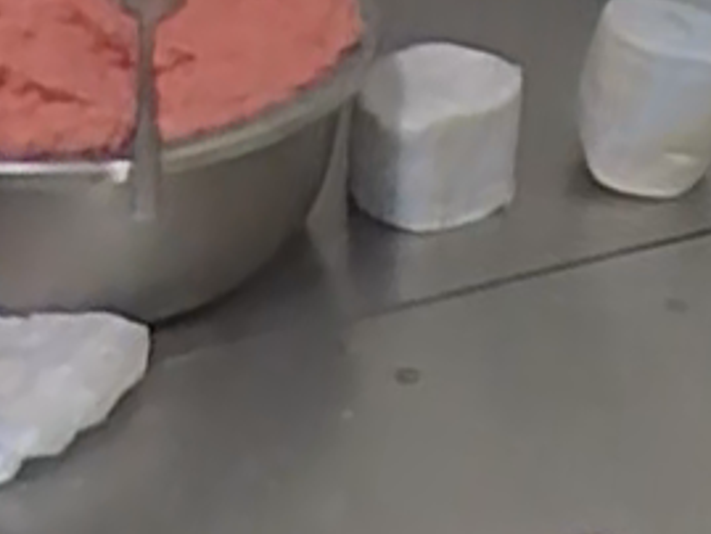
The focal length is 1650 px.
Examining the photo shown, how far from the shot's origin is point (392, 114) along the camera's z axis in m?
0.876

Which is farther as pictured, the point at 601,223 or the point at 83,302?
the point at 601,223

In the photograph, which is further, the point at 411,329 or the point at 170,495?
the point at 411,329

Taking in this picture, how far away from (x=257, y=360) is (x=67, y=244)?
0.359ft

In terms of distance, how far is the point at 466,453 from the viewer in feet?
2.430

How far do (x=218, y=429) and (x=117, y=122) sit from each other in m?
0.148

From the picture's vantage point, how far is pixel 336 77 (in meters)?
0.756

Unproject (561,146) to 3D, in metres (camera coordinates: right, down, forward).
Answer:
(0.122, -0.071, 0.969)

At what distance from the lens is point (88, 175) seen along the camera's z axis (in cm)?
72.6

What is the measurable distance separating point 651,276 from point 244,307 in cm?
20.3

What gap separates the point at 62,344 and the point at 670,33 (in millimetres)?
363

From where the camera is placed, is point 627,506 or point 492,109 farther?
point 492,109

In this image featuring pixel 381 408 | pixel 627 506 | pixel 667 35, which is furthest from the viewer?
pixel 667 35

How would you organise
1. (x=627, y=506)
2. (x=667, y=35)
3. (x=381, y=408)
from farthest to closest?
1. (x=667, y=35)
2. (x=381, y=408)
3. (x=627, y=506)

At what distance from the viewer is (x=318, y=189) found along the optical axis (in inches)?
36.52

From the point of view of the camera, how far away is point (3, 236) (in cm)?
76.0

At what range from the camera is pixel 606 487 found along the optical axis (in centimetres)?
70.8

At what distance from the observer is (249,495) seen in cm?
73.0

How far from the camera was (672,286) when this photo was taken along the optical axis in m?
0.809

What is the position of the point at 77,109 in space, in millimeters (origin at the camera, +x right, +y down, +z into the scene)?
(-117, -67, 702)

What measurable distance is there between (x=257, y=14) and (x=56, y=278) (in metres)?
0.158

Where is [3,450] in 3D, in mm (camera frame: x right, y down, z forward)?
(-146, 76, 700)

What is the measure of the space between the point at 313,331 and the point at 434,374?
0.072 m
